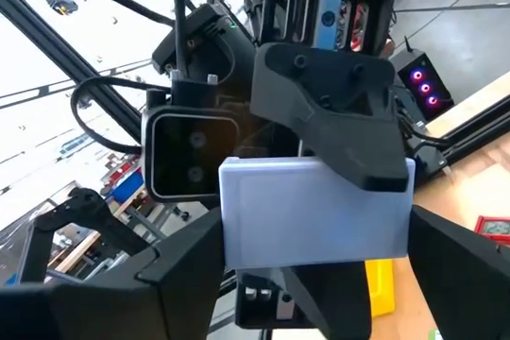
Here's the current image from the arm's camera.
Compute the lateral displacement of the digital display near [494, 227] from the center of the fingertips. Use m.
0.255 m to the right
From the tips of the fingers, how far forward along the approach axis is the digital display near [494, 227], in m?
0.249 m
how much up/down does the arm need to go, in the end effector's frame, to face the digital display near [494, 227] straight on
Use m.
0.156 m down
